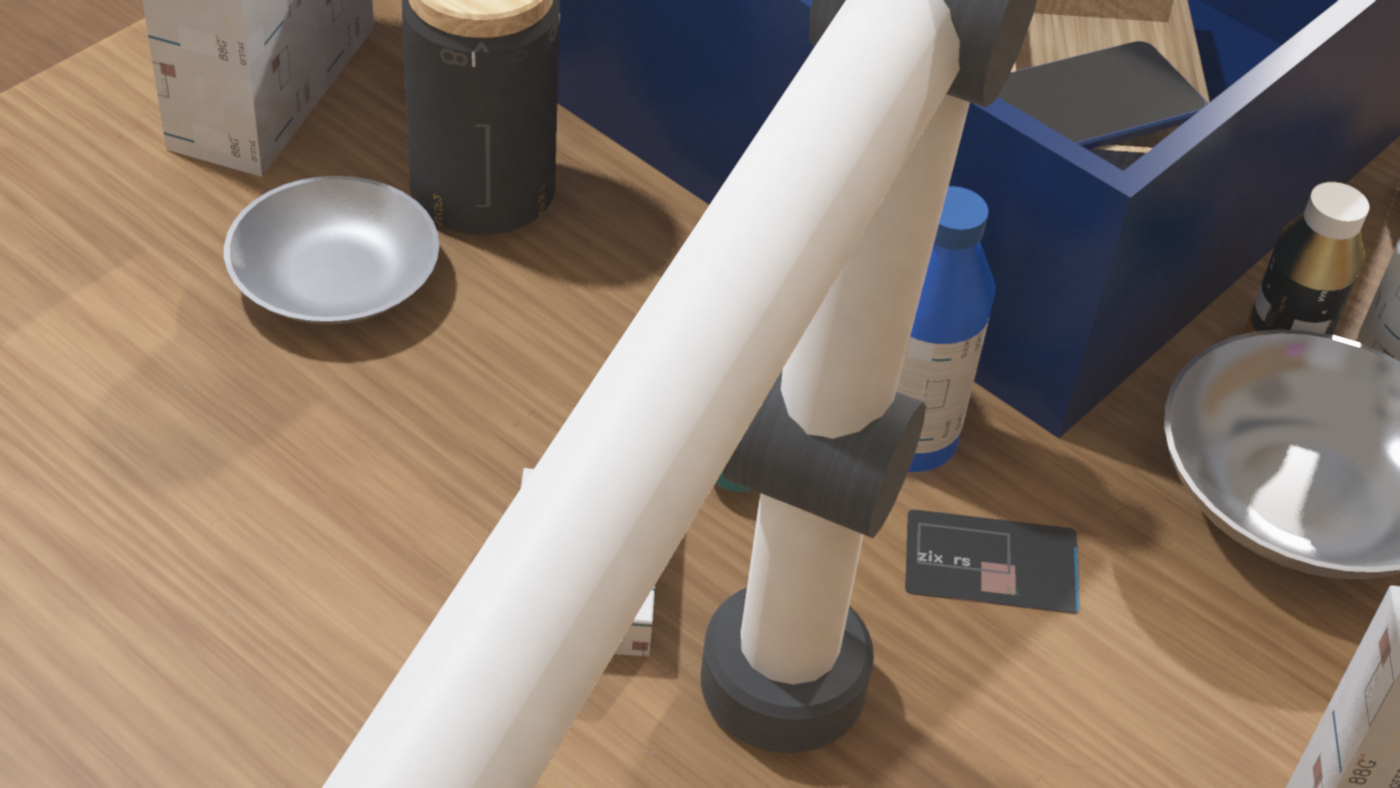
Distance of the bowl at (331, 249) from the lens (centimetres)?
113.2 centimeters
Estimate how far from the lens the phone at (1105, 94) is. In centimetres, please.
119.6 centimeters
Please tell me the depth of the spot at pixel (890, 420) as seen from the camera. In centimetres, please.
80.2 centimeters
